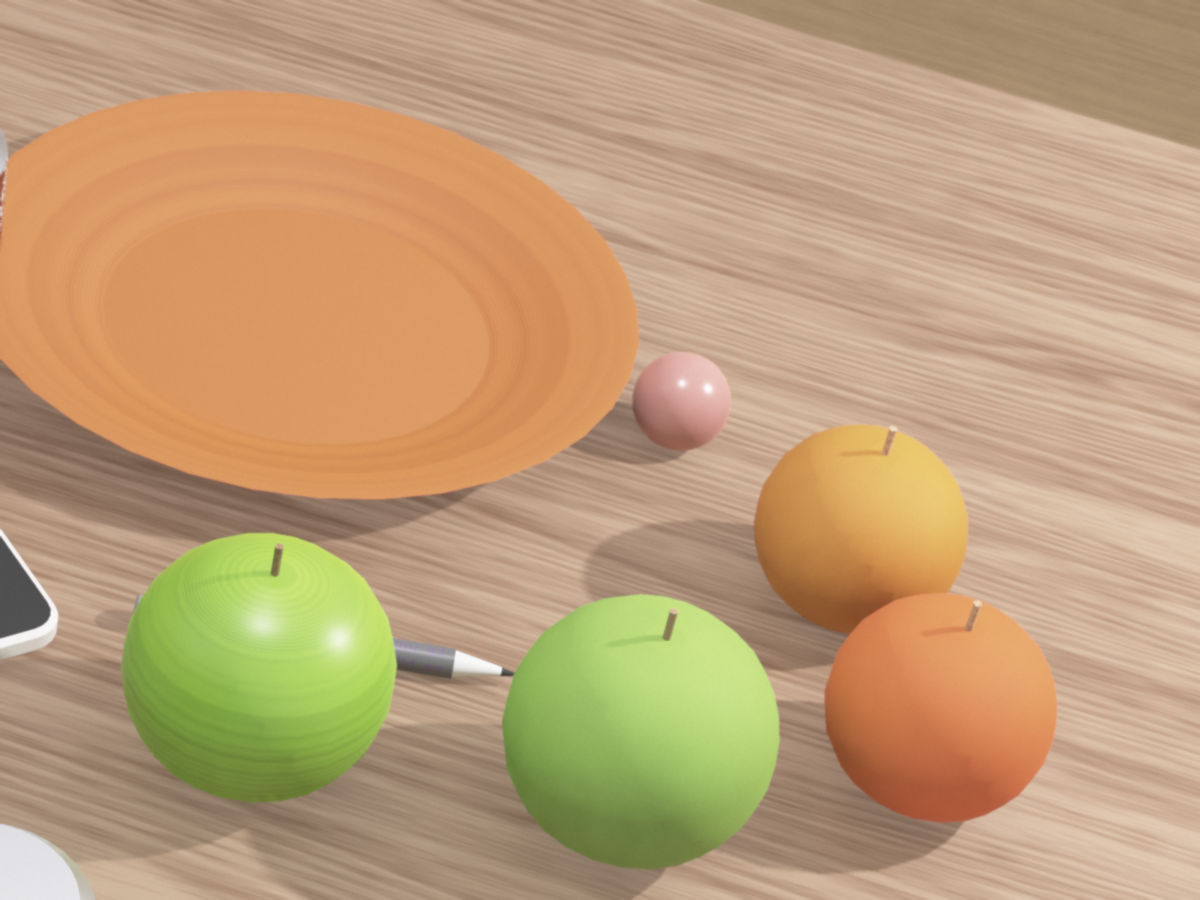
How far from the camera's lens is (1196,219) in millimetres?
1201

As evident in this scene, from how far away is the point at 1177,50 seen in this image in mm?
2752

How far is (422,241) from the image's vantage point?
107.5cm

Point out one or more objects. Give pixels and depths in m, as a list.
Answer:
- ball (681, 401): 0.994 m

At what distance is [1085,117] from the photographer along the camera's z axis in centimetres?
124.8

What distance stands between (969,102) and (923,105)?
0.022m

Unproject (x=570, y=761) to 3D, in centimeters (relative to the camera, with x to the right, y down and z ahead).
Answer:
(-0.8, 8.6, 81.8)

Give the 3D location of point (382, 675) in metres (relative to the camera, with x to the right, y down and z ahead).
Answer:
(-0.061, 0.063, 0.830)

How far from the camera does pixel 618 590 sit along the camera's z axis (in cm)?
95.4

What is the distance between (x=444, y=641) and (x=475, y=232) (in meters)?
0.209

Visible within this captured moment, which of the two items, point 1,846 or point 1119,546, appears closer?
point 1,846

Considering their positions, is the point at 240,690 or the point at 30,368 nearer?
the point at 240,690

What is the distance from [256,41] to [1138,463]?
0.381m

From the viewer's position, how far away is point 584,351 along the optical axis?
1.023 m

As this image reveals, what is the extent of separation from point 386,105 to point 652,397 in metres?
0.217

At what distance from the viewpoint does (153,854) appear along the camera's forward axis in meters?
0.829

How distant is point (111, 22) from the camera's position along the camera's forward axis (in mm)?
1160

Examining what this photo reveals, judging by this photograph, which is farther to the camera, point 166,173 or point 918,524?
point 166,173
